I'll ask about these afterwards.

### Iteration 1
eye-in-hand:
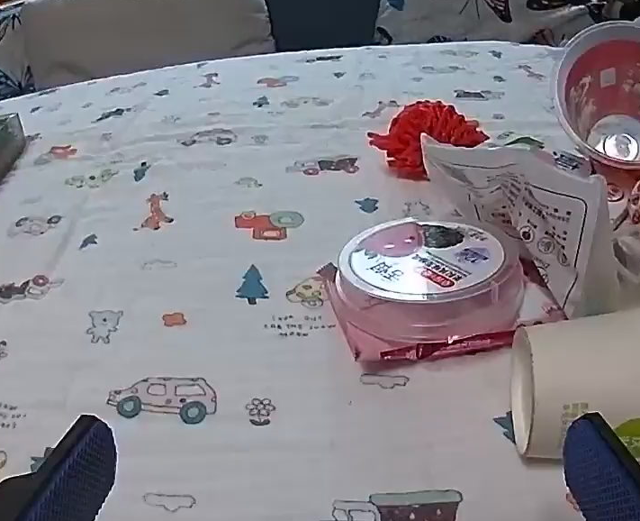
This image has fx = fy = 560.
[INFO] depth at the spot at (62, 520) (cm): 8.4

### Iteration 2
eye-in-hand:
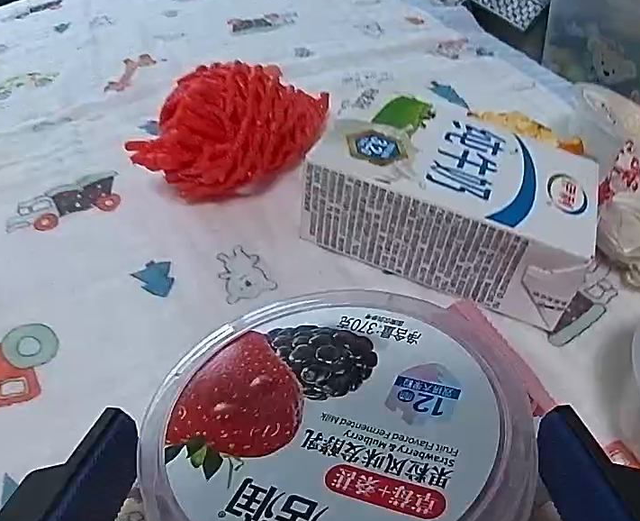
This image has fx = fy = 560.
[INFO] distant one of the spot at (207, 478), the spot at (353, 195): spot at (353, 195)
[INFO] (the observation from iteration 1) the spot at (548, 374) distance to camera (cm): 18.4
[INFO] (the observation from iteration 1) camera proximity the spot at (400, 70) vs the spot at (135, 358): spot at (135, 358)
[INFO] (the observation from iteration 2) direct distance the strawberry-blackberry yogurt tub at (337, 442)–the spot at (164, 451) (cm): 4.0
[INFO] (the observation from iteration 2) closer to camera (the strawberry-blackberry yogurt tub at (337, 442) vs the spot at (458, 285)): strawberry-blackberry yogurt tub at (337, 442)
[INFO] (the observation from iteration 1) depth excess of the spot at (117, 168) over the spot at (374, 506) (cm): 24.6
